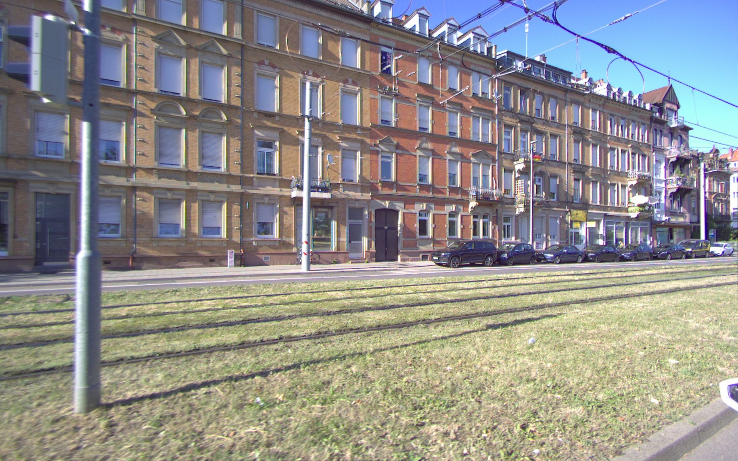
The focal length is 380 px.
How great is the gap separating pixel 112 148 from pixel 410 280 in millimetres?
21218

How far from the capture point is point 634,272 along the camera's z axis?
14.7m

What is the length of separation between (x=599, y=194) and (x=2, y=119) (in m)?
45.5

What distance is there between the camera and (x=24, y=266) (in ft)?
55.7

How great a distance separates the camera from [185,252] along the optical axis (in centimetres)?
2024

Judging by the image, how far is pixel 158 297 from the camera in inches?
343

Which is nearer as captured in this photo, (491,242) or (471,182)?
(491,242)

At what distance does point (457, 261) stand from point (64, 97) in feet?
78.5

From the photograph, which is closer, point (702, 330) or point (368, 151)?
point (702, 330)

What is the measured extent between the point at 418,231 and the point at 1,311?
29.2m

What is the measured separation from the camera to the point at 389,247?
26960 millimetres

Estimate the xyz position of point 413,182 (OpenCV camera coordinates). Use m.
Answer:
(3.04, -3.59, 27.70)

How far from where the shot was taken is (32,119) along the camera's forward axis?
17522 millimetres

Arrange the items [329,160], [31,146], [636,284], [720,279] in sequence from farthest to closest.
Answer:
[329,160] > [31,146] > [720,279] > [636,284]

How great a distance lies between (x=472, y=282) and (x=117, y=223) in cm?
1785

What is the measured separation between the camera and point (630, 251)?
32917 millimetres

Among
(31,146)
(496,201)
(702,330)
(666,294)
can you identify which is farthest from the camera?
(496,201)

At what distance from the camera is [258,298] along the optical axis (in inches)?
334

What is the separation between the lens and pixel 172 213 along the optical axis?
20214 mm

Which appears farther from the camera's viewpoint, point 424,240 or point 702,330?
point 424,240

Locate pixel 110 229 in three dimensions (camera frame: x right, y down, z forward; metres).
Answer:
(-13.21, -0.16, 19.13)

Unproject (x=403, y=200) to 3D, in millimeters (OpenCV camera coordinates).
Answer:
(2290, -2277, 27241)

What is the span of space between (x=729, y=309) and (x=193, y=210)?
69.9ft
